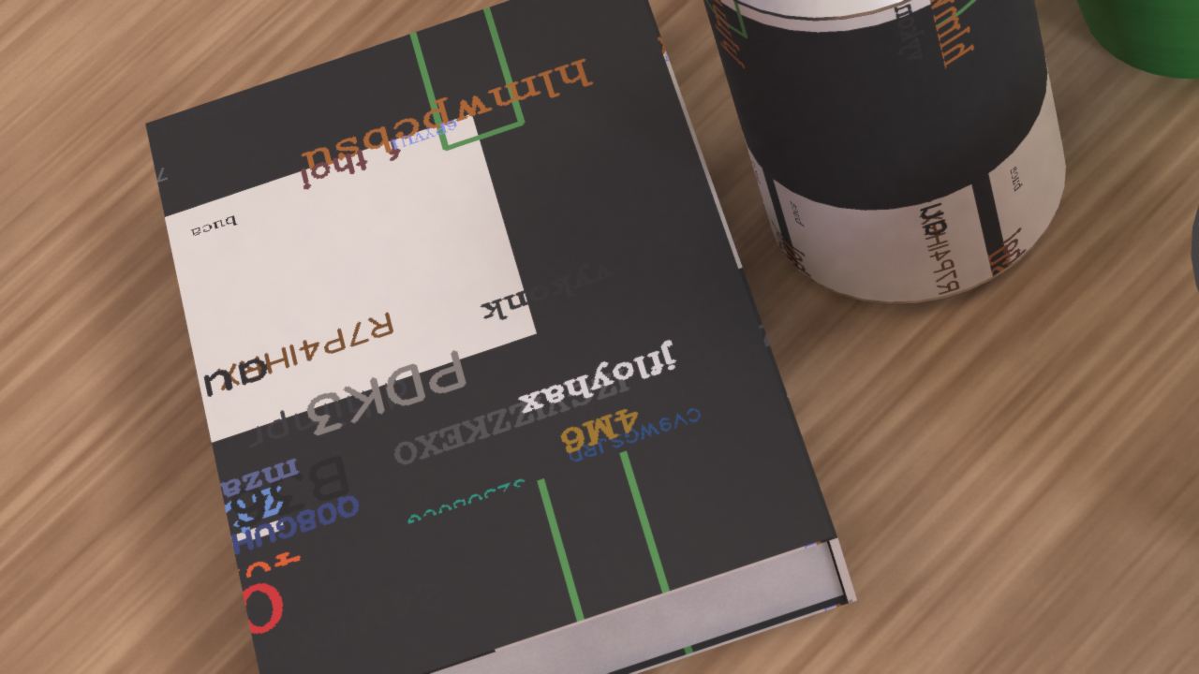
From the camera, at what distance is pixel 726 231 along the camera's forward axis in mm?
847

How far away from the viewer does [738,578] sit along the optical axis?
2.593ft

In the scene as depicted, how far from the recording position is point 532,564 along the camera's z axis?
2.617 feet

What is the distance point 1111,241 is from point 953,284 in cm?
4.1

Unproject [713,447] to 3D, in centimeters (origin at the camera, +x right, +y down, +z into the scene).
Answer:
(2.6, 2.5, 80.6)

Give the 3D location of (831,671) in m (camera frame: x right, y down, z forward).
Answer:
(0.052, 0.075, 0.794)

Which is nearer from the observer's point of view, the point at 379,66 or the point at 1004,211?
the point at 1004,211

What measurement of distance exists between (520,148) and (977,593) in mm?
168

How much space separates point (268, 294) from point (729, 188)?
119mm

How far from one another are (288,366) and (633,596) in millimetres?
116

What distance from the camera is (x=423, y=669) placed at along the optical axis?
2.581ft

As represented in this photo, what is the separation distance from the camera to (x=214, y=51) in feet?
3.154

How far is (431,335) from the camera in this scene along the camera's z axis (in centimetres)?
84.6

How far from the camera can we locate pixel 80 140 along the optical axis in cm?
95.2

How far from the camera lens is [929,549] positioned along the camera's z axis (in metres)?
0.808

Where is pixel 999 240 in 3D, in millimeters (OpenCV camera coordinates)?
(95, -23, 838)

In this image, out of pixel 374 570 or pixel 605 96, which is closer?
pixel 374 570

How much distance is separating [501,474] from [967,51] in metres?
0.144

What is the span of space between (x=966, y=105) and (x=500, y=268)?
125mm

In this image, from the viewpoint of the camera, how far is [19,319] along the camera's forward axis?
3.008 feet
